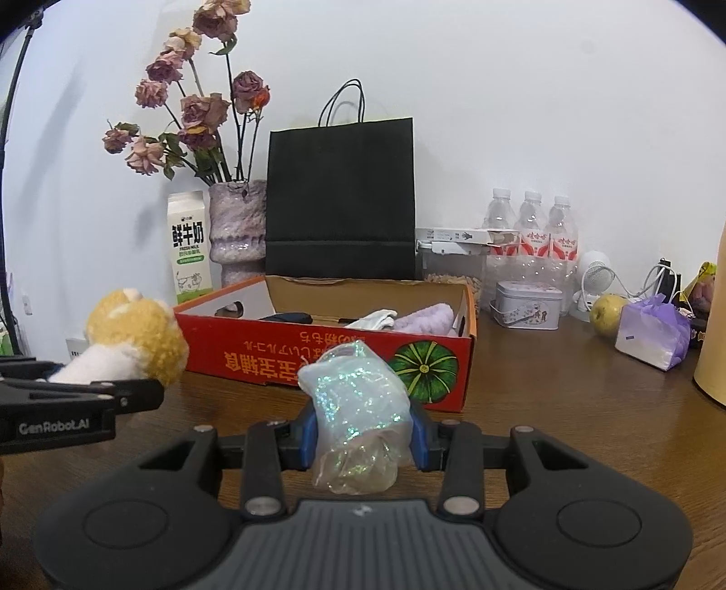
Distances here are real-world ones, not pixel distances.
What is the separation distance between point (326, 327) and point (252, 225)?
0.358 m

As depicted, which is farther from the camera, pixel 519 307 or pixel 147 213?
pixel 147 213

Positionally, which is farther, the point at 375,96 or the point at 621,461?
the point at 375,96

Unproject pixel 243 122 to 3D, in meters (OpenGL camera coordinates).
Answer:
(-0.198, 0.337, -0.456)

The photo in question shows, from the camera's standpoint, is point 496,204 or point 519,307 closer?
point 519,307

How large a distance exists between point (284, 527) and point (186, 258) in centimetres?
59.3

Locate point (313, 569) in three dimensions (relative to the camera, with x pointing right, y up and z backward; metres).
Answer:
(-0.007, -0.036, -0.040)

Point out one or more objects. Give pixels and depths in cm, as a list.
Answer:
- milk carton (191, 252): 53.5 cm
- white cloth (375, 320): 34.5 cm
- black paper bag (340, 200): 50.9 cm
- tin (529, 304): 47.7 cm
- apple (608, 309): 41.9 cm
- lilac towel (427, 316): 32.5 cm

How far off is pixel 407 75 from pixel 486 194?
28.3 cm

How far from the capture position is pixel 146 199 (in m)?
0.683

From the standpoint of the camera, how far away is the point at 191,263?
0.541 meters

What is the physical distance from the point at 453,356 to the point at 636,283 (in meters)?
0.598

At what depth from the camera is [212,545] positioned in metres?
0.042

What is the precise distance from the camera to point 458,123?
0.531 m

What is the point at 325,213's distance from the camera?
52.0 centimetres

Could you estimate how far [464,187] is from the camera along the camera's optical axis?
1.865 ft

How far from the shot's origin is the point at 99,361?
14.3cm

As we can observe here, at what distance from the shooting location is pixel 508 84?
48.1 centimetres
